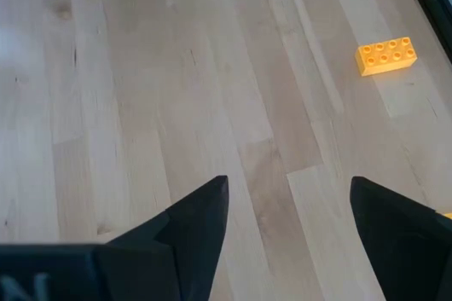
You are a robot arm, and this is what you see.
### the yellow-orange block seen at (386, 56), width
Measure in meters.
Approximately 0.035 m.

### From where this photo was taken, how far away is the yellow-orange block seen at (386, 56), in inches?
That's 13.2 in.

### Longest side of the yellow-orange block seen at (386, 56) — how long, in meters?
I'd guess 0.069 m.

